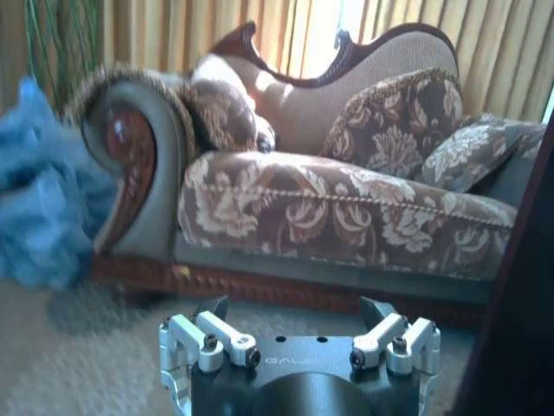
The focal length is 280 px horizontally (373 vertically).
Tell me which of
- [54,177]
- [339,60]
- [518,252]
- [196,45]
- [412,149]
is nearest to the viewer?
[518,252]

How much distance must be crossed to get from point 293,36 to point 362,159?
3.839 feet

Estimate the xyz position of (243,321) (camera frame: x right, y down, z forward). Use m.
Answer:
(-0.139, 0.308, 1.036)

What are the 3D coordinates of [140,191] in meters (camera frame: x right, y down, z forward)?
(-0.445, -0.043, 0.887)

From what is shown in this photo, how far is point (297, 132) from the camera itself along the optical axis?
5.373 feet

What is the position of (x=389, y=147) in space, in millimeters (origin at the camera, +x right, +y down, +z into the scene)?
(574, -247, 1486)

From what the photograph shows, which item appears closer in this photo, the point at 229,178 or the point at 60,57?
the point at 229,178

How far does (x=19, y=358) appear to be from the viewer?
2.495 feet

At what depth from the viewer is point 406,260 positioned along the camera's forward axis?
0.950m

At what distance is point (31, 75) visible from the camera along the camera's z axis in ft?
6.148

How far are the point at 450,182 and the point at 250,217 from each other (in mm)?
945

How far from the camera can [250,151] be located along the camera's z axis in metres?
1.048

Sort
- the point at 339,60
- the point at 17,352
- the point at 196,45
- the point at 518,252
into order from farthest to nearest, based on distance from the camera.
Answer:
the point at 196,45 → the point at 339,60 → the point at 17,352 → the point at 518,252

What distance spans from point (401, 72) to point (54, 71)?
230.5 cm

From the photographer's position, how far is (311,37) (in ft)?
7.307

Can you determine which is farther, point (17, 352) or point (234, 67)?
point (234, 67)

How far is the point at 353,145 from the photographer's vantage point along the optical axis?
1.470 meters

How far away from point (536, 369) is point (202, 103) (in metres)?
1.040

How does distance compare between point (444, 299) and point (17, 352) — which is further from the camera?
point (444, 299)

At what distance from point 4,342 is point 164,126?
2.095 feet

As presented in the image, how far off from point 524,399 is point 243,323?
79.2 centimetres

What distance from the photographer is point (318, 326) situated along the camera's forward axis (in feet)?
3.619

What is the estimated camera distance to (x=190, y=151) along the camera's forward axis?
0.929 metres
